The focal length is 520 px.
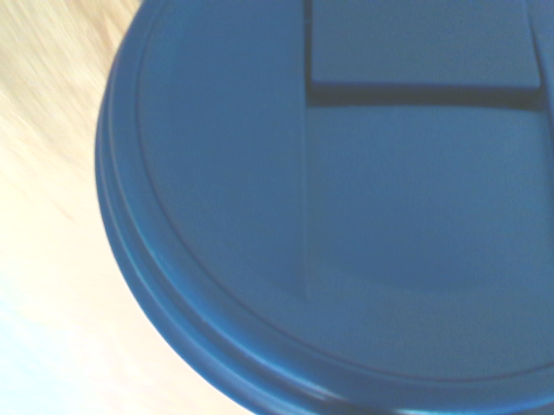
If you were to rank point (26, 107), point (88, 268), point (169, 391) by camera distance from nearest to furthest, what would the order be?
point (26, 107)
point (88, 268)
point (169, 391)

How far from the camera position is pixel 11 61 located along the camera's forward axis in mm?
294

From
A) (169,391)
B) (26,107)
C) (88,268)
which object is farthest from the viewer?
(169,391)

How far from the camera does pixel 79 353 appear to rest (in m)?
0.430

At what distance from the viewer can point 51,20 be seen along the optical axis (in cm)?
28.9

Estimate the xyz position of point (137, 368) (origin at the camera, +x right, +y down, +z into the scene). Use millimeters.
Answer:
(-122, 140, 463)

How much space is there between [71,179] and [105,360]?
0.178 meters

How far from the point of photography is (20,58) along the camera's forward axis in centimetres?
29.4

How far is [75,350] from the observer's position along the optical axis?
42.7cm

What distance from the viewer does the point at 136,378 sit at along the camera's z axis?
469mm

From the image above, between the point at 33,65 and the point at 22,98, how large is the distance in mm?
22

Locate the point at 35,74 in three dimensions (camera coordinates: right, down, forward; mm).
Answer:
(-138, -77, 302)

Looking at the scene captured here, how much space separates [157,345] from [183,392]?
0.247ft

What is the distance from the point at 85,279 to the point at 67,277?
0.041 ft

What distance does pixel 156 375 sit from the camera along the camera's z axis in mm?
476

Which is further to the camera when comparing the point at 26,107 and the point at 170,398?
the point at 170,398

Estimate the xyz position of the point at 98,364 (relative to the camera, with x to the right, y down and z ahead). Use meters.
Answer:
(-0.150, 0.131, 0.444)

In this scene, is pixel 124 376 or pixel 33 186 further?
pixel 124 376

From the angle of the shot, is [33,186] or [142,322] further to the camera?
[142,322]

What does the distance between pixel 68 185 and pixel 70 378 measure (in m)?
0.185

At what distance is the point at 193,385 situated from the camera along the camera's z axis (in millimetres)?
503

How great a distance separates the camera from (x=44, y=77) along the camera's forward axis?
0.305m
